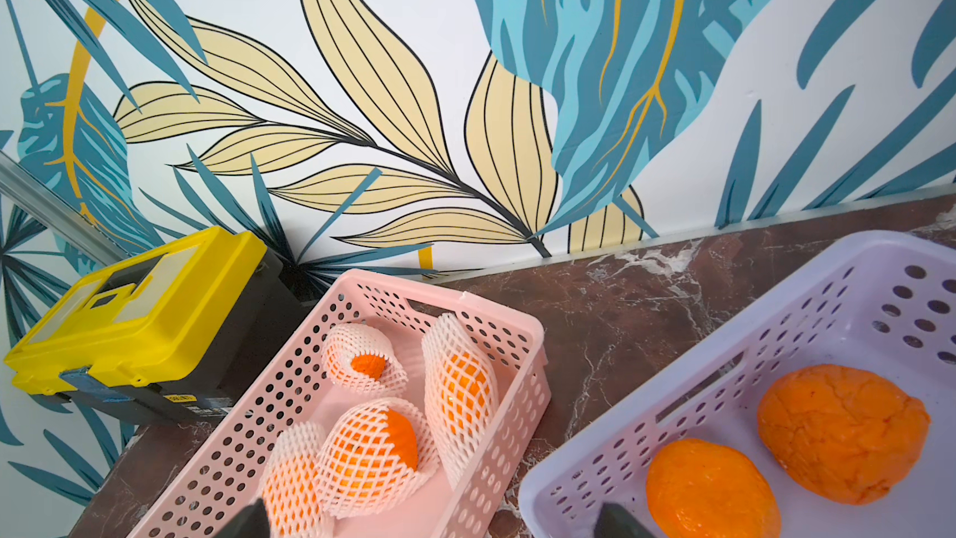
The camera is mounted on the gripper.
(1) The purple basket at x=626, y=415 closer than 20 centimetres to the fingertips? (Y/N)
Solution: Y
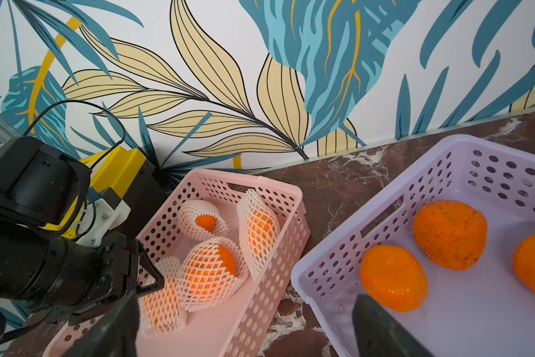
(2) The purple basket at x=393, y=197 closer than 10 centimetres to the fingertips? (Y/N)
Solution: N
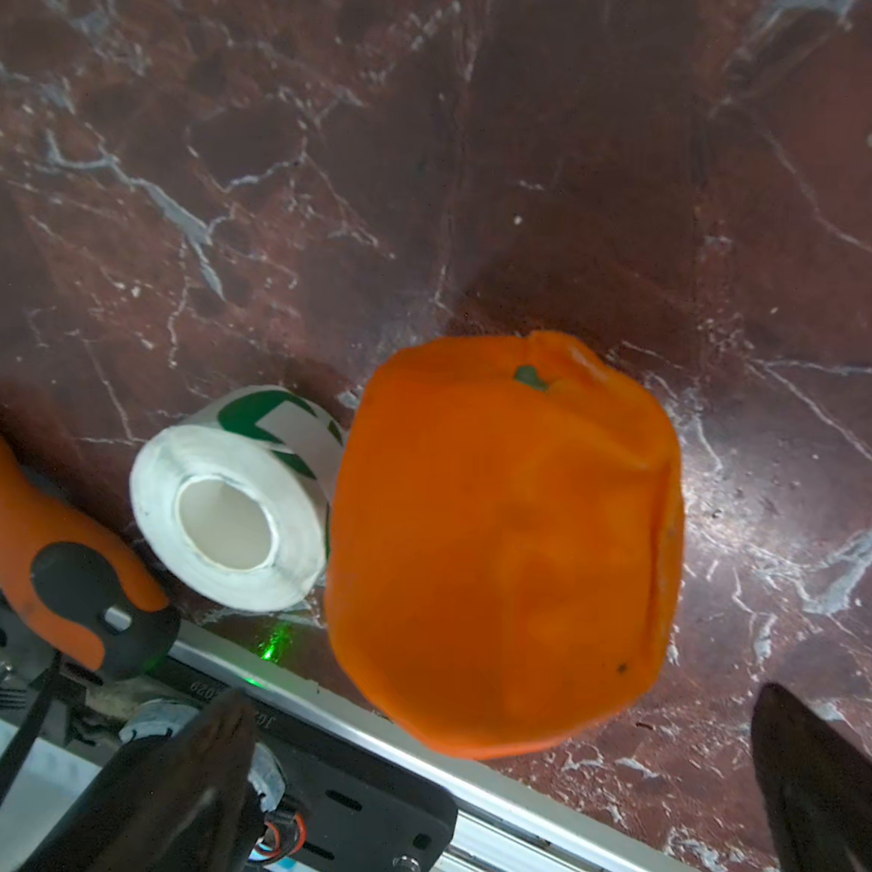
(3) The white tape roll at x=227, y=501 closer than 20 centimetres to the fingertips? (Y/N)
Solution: Y
